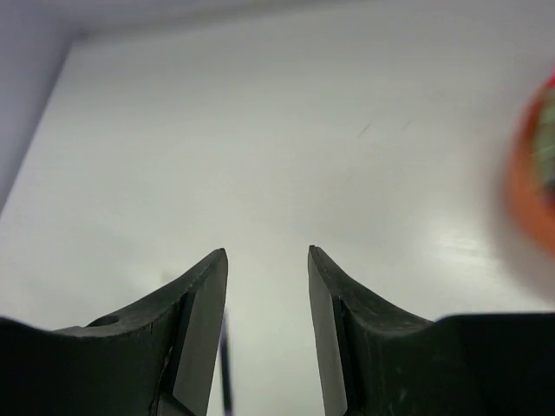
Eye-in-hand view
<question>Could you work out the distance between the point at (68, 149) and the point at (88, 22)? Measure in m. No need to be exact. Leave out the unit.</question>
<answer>0.27</answer>
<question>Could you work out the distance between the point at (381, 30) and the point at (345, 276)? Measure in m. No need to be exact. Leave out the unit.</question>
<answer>0.37</answer>
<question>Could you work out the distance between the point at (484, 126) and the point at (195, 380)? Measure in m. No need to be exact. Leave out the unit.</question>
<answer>0.33</answer>
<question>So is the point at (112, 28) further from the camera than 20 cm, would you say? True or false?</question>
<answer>true</answer>
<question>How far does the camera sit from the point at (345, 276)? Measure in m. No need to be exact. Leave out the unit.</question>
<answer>0.11</answer>
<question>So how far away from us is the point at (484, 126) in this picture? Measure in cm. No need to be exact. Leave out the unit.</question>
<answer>31</answer>
